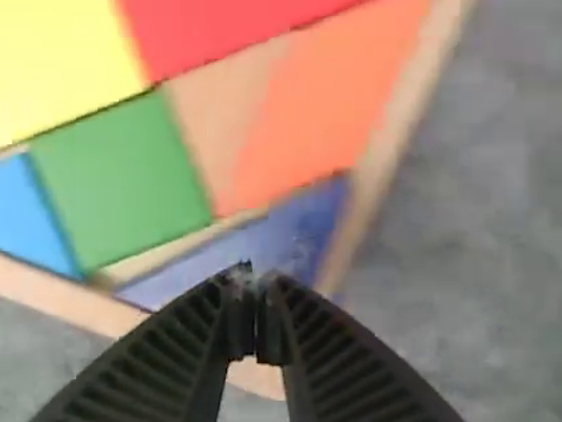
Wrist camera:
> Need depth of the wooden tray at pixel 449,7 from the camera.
It's roughly 144mm from the lens.
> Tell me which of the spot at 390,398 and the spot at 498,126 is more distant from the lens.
Looks like the spot at 498,126.
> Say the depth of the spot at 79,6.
I'd say 141mm.
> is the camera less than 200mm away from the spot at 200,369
yes
